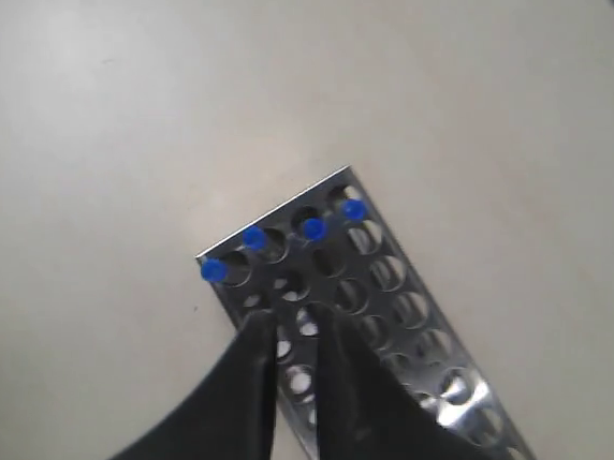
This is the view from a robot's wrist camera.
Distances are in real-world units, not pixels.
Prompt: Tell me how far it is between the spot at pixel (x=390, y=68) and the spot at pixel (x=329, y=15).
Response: Roughly 6.9 centimetres.

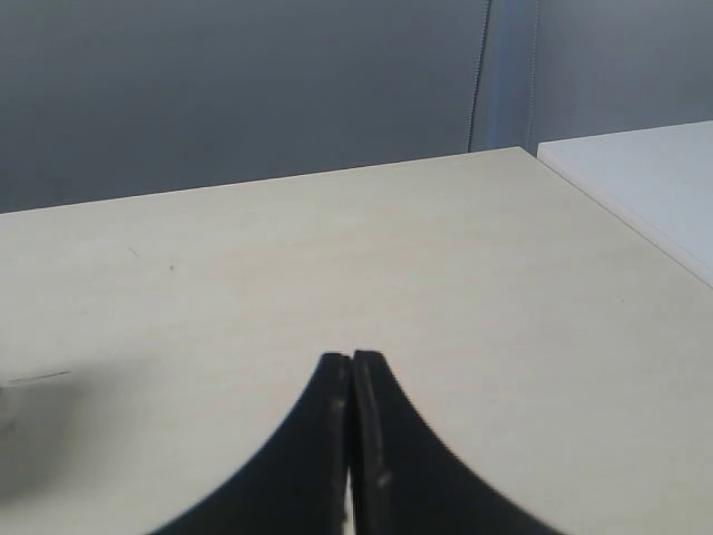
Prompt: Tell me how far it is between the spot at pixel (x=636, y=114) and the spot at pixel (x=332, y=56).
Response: Roughly 44.6 centimetres.

